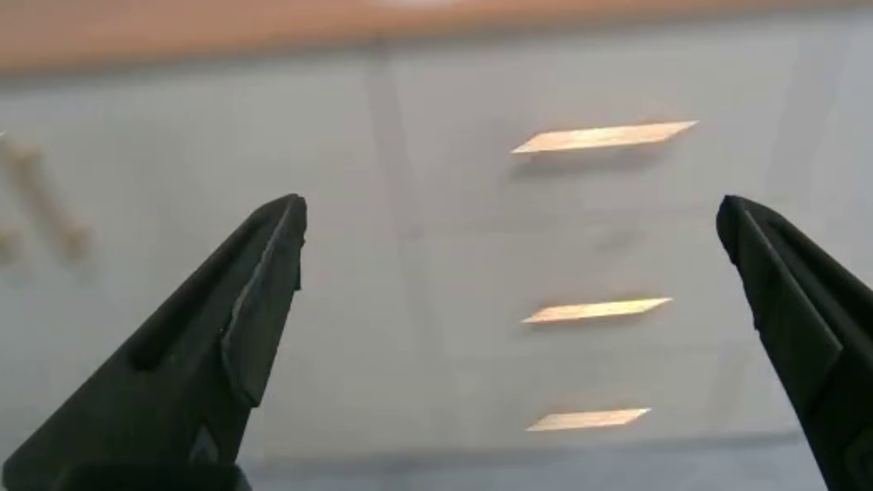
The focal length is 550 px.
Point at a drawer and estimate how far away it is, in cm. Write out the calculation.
Position in the image: (494, 91)
Edge pixels: (406, 137), (784, 110)
Size in pixels = √((784 − 406)² + (137 − 110)²) = 379 px
True size ≈ 36.9 cm
Depth = focal length × true size / size in pixels = 550 × 36.9 / 379 = 53.5 cm
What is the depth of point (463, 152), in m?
0.543
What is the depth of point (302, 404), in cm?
77.1
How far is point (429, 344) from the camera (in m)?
0.698
